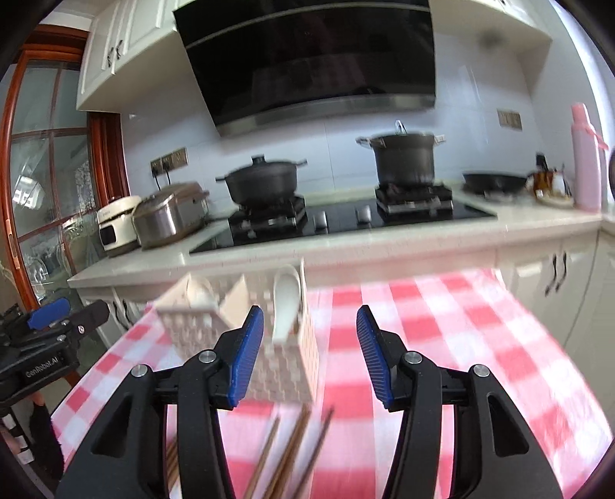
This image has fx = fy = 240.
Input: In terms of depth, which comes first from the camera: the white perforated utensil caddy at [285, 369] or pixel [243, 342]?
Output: pixel [243, 342]
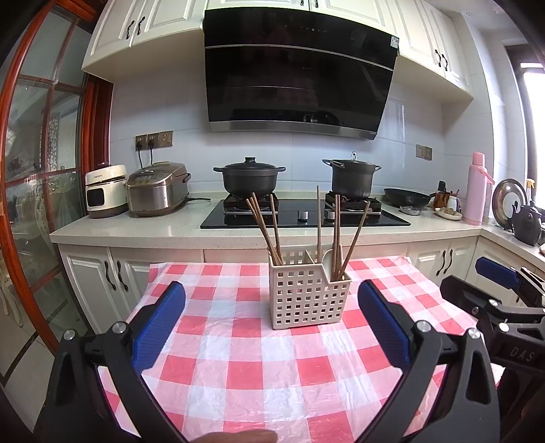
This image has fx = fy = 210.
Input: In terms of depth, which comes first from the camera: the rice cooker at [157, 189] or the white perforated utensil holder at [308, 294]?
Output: the white perforated utensil holder
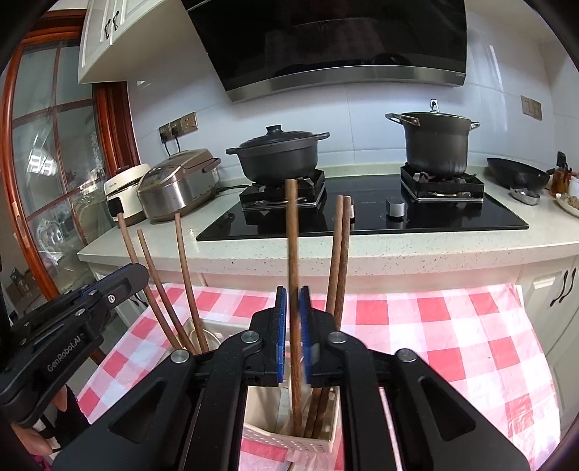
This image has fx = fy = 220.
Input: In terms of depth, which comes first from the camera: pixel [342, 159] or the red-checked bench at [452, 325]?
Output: the red-checked bench at [452, 325]
